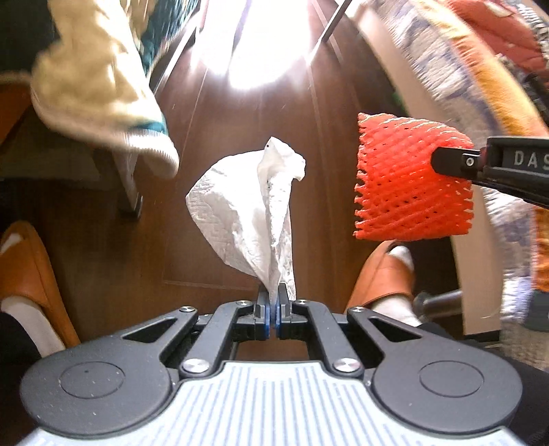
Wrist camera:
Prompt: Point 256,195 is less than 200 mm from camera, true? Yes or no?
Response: yes

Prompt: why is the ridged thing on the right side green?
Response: it's not green, the ridged thing on the right is red.

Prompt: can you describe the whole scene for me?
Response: a gripper with dark, rounded parts is pointing at a dark brown wooden-looking floor with a bright reflection near the top. there's a crumpled white piece in the middle and a red, ridged object at the right next to a dark gripper-like part. patterned fabric hangs along the right side, and cream-coloured cloth hangs at the upper left.

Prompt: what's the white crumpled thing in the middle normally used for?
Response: it looks like a tissue, which is normally used for wiping things or blowing your nose.

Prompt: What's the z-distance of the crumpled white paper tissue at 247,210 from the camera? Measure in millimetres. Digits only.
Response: 137

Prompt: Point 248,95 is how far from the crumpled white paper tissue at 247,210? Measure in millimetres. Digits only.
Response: 484

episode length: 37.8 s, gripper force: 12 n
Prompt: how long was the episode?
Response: the episode was 37.8 s long.

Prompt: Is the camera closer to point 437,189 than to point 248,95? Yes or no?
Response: yes

